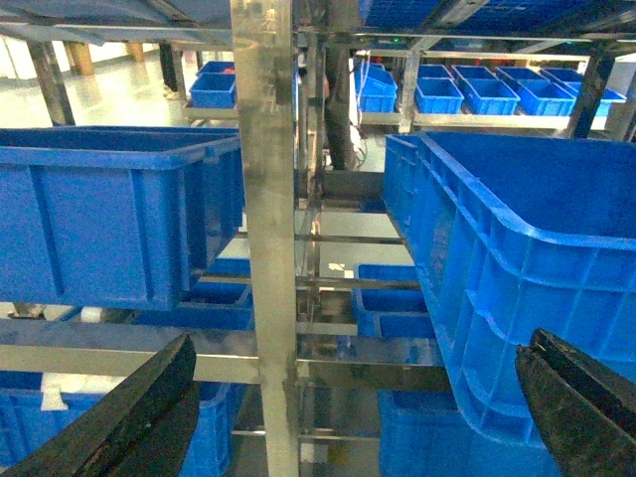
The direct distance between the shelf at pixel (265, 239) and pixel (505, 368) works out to 0.202 m.
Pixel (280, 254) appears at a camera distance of 0.338 m.
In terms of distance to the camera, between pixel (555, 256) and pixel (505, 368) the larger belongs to pixel (505, 368).
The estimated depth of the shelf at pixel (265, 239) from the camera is 0.331 m.
